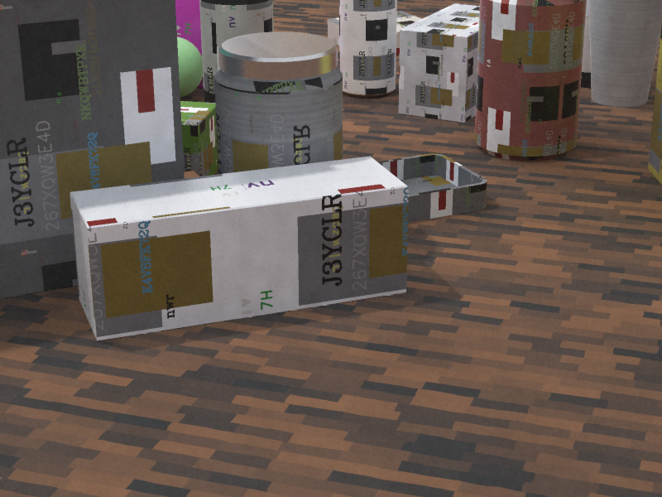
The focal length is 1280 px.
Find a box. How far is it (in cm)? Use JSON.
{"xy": [238, 245], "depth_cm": 73.3}
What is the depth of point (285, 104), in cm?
77.9
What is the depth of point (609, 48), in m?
1.139
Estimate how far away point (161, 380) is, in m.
0.681
